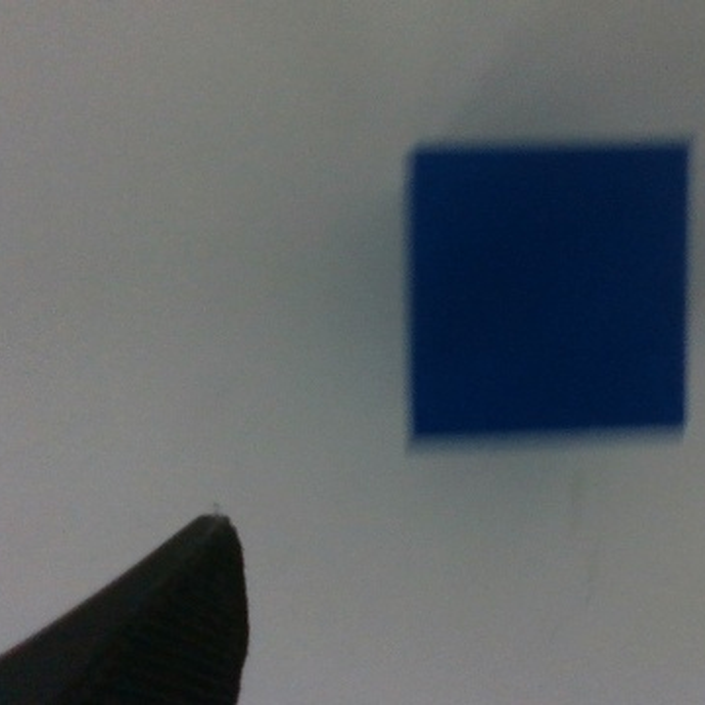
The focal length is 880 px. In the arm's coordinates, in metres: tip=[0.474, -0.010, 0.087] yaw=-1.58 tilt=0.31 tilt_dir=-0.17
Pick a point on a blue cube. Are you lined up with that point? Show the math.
Blue cube: pixel (553, 294)
Spot straight below the gripper: (475, 466)
Offset right in the image ≈ 0.010 m
Offset up in the image ≈ 0.039 m
Image right, in the arm's axes = (cos(yaw), sin(yaw)) = (cos(-1.58), sin(-1.58)) = (-0.009, -1.000)
Image up, in the arm's axes = (-sin(yaw), cos(yaw)) = (1.000, -0.009)
Move = offset right × image right + offset up × image up = 0.010 × (-0.009, -1.000) + 0.039 × (1.000, -0.009) = (0.039, -0.010) m
New position = tip + move = (0.474, -0.010) + (0.039, -0.010) = (0.513, -0.020) m
Length of the move = √(0.039² + (-0.010)²) = 0.040 m
Lined up (within 0.02 m)? 0.040 ≥ 0.02, so no
